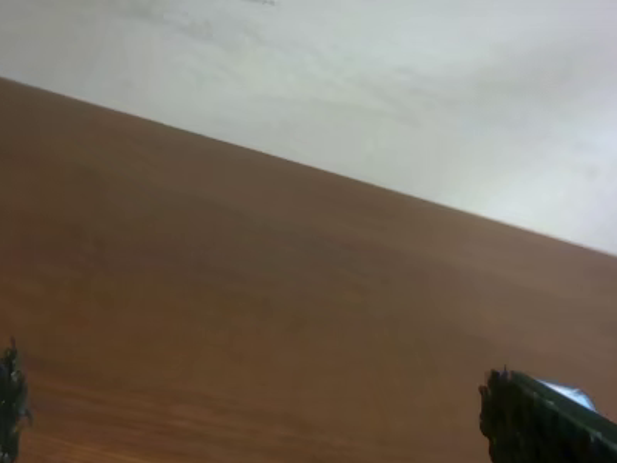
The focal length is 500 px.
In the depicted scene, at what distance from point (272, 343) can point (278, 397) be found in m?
0.045

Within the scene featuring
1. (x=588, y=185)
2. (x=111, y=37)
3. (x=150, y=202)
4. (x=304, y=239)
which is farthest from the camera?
(x=588, y=185)

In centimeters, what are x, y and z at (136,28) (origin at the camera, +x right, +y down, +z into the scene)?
(-19.2, -22.6, 53.6)

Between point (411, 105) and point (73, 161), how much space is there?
0.377 m

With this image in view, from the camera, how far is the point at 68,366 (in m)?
0.281

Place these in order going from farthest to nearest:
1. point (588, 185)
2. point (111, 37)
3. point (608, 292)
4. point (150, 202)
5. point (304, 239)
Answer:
point (588, 185)
point (608, 292)
point (111, 37)
point (304, 239)
point (150, 202)

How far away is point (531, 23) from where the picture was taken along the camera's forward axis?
547 mm

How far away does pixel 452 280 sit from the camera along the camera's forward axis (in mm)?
512

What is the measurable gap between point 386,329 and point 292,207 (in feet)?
0.576

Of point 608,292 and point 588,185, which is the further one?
point 588,185

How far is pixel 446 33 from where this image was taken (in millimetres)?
550

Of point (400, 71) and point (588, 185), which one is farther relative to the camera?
point (588, 185)

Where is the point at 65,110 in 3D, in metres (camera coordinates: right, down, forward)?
(-0.278, -0.138, 0.545)

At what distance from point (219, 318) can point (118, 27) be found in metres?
0.371

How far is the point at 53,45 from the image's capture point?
0.541 metres

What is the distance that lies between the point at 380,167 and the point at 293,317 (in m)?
0.305

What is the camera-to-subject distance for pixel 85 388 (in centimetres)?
27.4

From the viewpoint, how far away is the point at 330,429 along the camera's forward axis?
0.310m

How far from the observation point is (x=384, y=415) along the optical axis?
0.335m

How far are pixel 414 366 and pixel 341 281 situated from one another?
0.098 m

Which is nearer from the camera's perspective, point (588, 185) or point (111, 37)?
point (111, 37)

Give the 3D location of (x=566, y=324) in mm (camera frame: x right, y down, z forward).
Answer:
(251, 91, 513)

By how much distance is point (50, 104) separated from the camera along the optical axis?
543 mm
